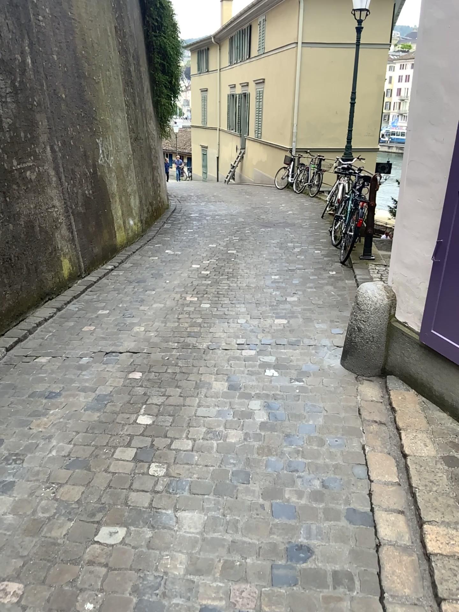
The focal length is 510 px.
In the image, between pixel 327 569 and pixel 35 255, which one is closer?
pixel 327 569

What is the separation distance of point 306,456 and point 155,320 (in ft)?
6.81

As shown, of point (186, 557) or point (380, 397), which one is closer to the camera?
point (186, 557)

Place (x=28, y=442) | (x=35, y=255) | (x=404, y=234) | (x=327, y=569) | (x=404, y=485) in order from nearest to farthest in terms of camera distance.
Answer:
(x=327, y=569) → (x=404, y=485) → (x=28, y=442) → (x=404, y=234) → (x=35, y=255)

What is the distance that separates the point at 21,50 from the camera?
4.21 m

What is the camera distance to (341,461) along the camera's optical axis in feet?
7.77

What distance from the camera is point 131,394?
9.77ft

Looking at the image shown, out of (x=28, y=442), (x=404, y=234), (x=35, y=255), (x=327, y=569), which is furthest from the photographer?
(x=35, y=255)

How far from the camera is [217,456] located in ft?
7.89

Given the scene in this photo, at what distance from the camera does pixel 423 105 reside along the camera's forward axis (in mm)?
2660

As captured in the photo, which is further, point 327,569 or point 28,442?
point 28,442

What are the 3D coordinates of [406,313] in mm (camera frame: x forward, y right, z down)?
(2916, 1018, 80)

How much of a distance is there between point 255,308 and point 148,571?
2.79 metres

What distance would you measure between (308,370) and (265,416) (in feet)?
2.02

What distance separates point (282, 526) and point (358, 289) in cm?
166

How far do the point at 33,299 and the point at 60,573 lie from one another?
2.90 meters

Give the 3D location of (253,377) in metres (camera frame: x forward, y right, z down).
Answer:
(3.17, 0.15, 0.49)

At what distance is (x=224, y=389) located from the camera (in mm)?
3027

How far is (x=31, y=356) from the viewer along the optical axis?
11.6 feet

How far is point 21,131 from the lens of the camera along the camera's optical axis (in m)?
4.15

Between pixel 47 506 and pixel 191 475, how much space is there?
0.61 metres

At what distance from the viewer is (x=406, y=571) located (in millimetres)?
1782

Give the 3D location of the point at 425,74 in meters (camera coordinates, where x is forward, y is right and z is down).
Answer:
(2.61, 1.01, -1.16)
